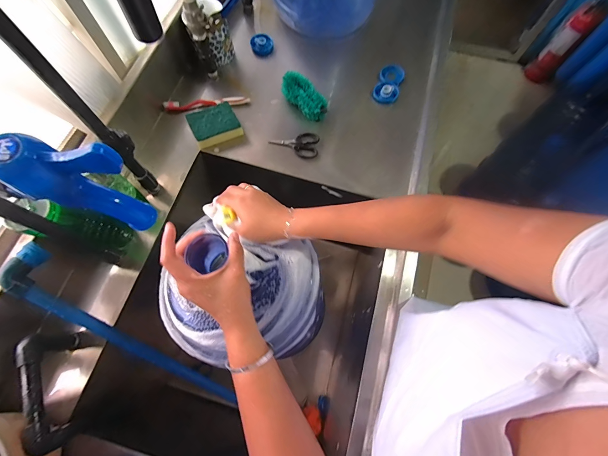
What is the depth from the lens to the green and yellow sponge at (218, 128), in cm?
61.5
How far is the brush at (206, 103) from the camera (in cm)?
64.2
